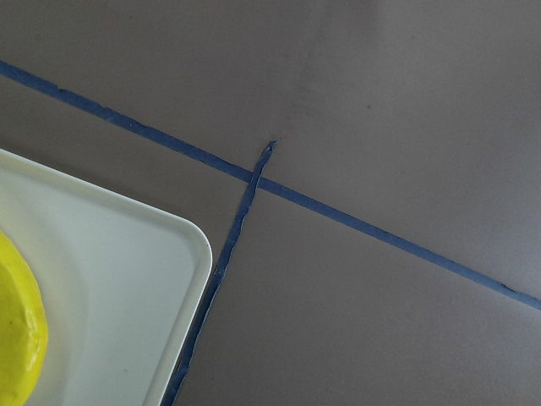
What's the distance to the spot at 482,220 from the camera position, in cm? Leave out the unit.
41.3
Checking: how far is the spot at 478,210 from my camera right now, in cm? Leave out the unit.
41.2
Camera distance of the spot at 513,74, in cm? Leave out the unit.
43.9
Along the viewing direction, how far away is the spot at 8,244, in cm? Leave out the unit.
26.7
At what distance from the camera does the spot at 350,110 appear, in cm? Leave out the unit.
37.4
